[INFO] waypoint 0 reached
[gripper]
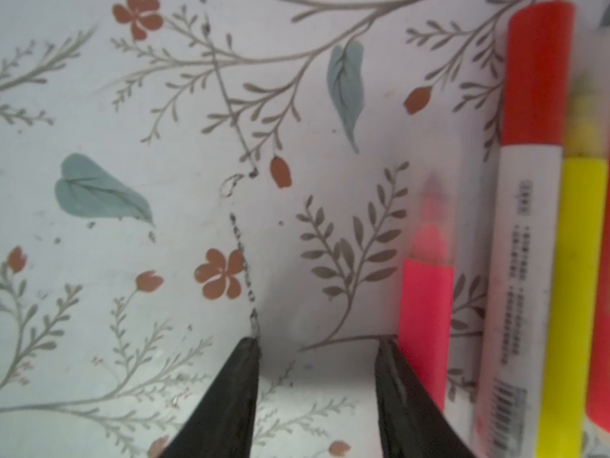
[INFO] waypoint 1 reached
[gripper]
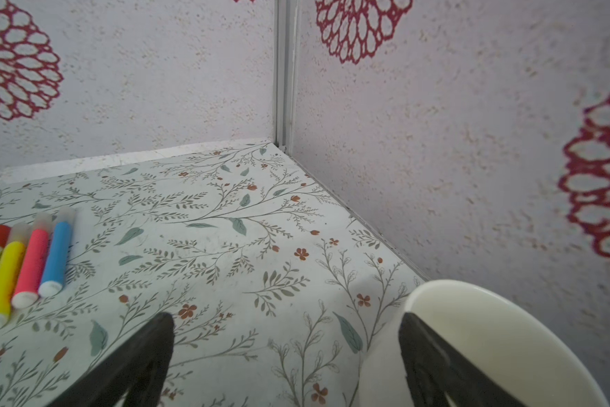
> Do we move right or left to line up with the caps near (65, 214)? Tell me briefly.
Left, I think.
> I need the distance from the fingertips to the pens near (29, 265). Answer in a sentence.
Distance is 284 mm.
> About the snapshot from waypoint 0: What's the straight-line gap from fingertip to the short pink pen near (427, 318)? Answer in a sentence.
I estimate 37 mm.
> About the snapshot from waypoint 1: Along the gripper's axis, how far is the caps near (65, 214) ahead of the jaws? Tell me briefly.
Looks like 196 mm.
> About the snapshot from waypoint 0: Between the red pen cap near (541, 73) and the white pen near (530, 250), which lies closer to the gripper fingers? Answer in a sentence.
My pick is the white pen.
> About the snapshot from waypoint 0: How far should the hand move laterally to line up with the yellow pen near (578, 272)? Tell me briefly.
79 mm right, more or less.
